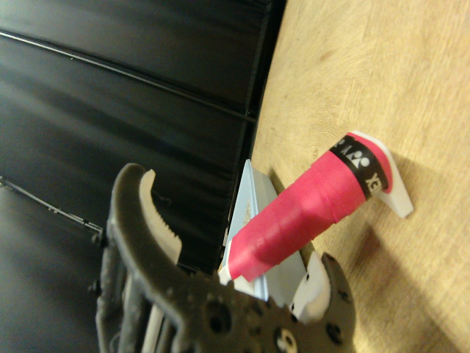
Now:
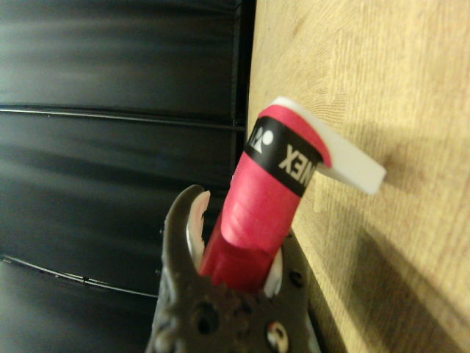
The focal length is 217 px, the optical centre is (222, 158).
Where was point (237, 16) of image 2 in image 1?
[268, 11]
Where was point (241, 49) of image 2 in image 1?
[265, 44]
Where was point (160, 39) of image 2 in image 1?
[192, 18]
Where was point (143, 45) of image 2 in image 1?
[175, 21]
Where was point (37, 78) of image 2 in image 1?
[66, 32]
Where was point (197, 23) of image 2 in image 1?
[229, 10]
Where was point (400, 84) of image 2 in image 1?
[378, 128]
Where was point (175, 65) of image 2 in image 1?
[202, 47]
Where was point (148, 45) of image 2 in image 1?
[180, 22]
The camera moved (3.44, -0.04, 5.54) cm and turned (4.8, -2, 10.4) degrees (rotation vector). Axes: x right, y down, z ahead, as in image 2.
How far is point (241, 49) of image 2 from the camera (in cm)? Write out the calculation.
Match in image 1: (265, 44)
Lens distortion: small
Without the rotation = (265, 44) rotated by (-4.8, 2, -10.4) degrees = (252, 59)
Shift in x = 252 - 241 = 11 px
Pixels from centre = 252 - 222 = 30 px
Depth = (focal length × move right - pixels from centre × move ahead) / shift = (217 × 3.44 - 30 × 5.54) / 11 = (746.48 - 166.2) / 11 = 580.28 / 11 = 52.8 cm
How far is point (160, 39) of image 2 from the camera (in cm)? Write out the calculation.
Match in image 1: (192, 18)
Lens distortion: small
Without the rotation = (192, 18) rotated by (-4.8, 2, -10.4) degrees = (179, 50)
Shift in x = 179 - 160 = 19 px
Pixels from centre = 179 - 222 = -43 px
Depth = (focal length × move right - pixels from centre × move ahead) / shift = (217 × 3.44 - (-43) × 5.54) / 19 = (746.48 - (-238.22)) / 19 = 984.7 / 19 = 51.8 cm
